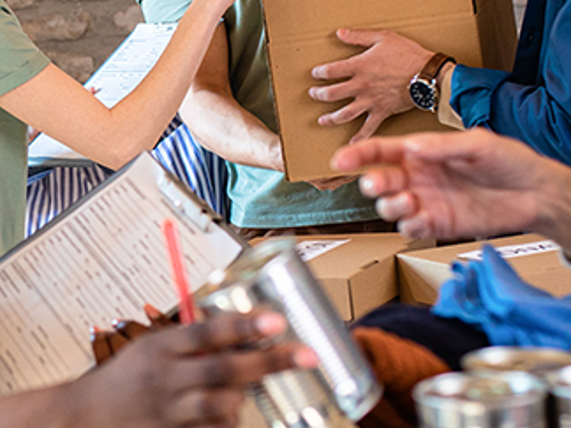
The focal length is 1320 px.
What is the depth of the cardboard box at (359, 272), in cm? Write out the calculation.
Edge pixels: (298, 245), (423, 245)
Actual size ~ 19.2 cm
Size in pixels = 423 - 298 = 125 px
Distance = focal length * actual size / size in pixels = 1320 * 19.2 / 125 = 202.8 cm
